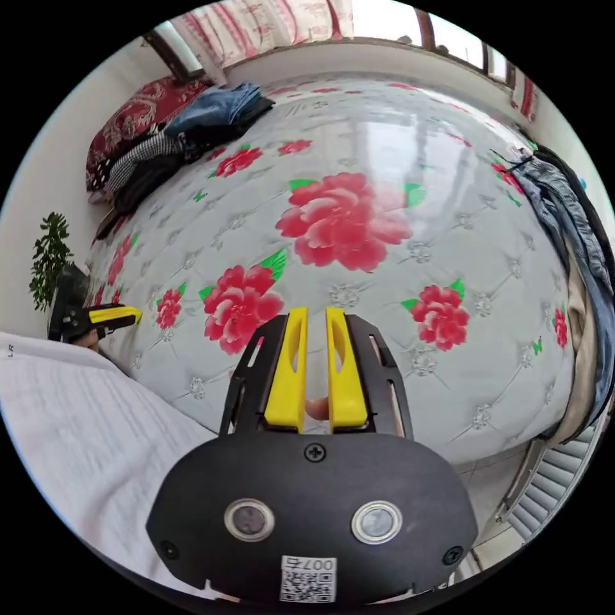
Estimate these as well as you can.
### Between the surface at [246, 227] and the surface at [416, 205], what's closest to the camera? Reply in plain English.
The surface at [416, 205] is in front.

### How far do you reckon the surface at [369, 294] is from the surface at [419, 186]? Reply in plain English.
Around 308 mm.

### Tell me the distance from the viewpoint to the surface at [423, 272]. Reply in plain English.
About 269 mm.

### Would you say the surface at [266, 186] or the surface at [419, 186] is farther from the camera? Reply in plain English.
I'd go with the surface at [266, 186].

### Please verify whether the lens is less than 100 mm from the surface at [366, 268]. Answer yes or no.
No.

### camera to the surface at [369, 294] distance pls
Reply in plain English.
It's 283 mm away.

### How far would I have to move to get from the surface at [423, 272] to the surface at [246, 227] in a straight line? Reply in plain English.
Roughly 379 mm.

